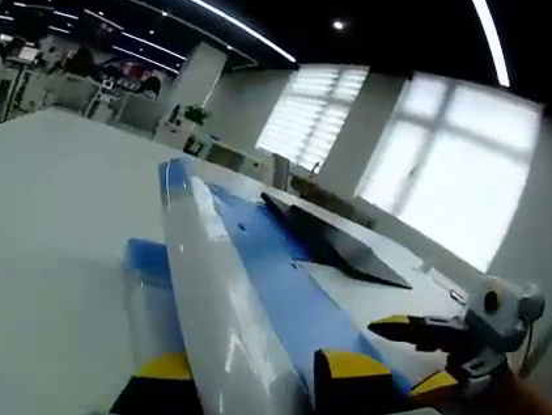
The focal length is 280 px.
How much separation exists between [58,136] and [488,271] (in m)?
2.733

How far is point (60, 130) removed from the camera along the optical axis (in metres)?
0.480

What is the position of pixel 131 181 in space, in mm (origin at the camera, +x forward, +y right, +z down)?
(402, -232, -45)

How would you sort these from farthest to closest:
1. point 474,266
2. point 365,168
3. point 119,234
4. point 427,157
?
point 365,168
point 427,157
point 474,266
point 119,234

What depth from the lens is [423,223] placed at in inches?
94.75

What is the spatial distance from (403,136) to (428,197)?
0.771m

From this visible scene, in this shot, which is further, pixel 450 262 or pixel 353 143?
pixel 353 143

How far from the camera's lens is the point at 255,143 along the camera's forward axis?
4936mm

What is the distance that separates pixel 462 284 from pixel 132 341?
2.570 m

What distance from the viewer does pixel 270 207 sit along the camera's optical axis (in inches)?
24.49

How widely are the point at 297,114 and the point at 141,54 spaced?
3908 millimetres

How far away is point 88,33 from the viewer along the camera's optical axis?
198.5 cm

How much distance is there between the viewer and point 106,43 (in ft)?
7.474

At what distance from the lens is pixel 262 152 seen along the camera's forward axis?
473.5cm

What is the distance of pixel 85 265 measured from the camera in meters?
0.168

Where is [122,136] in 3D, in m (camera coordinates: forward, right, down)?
(0.744, -0.473, -0.226)

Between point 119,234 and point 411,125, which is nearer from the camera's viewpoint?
point 119,234

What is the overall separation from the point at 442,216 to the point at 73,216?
8.901 ft

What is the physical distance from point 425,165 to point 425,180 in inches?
6.12

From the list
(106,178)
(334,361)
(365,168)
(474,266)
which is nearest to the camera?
(334,361)

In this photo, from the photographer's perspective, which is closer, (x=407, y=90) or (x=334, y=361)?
(x=334, y=361)

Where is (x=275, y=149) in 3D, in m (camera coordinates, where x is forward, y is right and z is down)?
(4.452, -0.008, -0.939)

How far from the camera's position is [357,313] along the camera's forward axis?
33.5 centimetres
